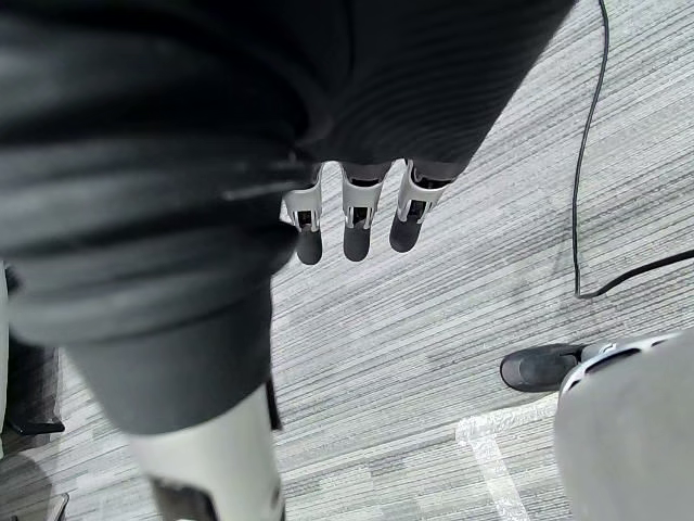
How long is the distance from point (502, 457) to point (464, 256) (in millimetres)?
321

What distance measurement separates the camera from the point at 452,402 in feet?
1.78

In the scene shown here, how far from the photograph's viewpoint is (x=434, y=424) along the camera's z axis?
21.76 inches

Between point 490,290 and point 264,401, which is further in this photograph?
point 490,290

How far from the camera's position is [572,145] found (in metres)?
0.51

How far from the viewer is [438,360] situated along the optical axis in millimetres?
560

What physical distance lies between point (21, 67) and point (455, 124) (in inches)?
2.55

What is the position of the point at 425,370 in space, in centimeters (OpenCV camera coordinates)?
(15.4, 17.0, 56.8)

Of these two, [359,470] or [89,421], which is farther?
[89,421]

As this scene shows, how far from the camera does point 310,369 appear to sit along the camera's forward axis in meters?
0.67

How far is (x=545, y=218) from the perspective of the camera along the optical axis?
51.3 centimetres

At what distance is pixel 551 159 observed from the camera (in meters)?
0.52

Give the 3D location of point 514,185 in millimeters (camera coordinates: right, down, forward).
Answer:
(292, -145, 537)

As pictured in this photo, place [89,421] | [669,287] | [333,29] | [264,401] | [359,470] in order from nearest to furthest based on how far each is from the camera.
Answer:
[333,29], [264,401], [669,287], [359,470], [89,421]

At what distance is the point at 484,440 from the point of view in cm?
51.9

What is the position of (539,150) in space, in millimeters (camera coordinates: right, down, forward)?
(327, -198, 527)

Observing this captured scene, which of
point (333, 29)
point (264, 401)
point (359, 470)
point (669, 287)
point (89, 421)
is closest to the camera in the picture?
point (333, 29)

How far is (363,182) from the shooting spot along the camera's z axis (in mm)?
128

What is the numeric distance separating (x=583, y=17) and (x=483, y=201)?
33.3 centimetres

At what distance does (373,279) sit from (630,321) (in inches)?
15.29

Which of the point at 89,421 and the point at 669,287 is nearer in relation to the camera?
the point at 669,287

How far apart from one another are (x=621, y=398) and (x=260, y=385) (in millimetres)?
134

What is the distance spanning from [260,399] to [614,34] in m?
0.74
